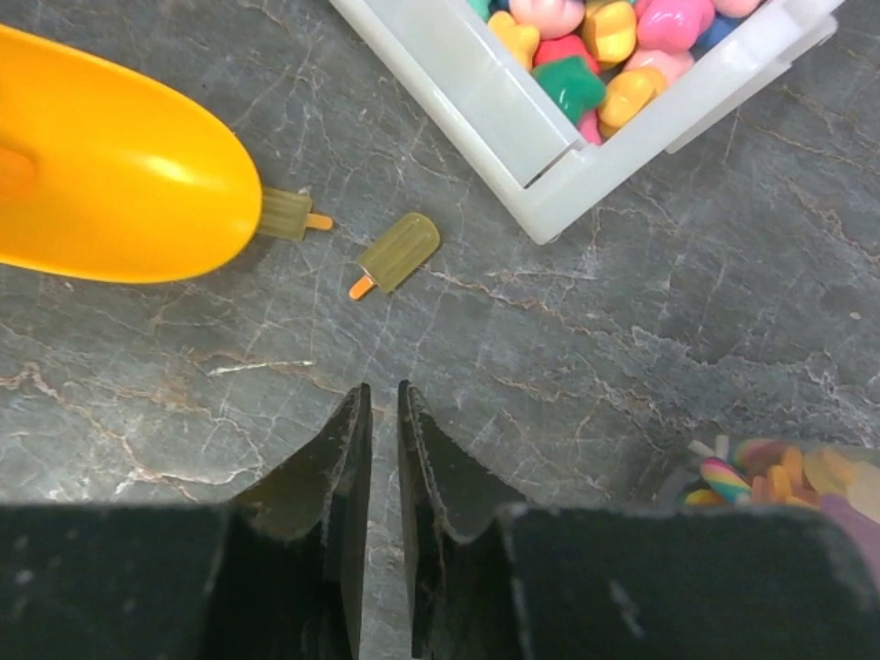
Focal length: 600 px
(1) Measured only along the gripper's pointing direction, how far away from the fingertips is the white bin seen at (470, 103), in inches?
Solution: Roughly 2.8 in.
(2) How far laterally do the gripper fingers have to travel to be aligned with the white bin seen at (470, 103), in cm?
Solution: Roughly 2.4 cm to the right.
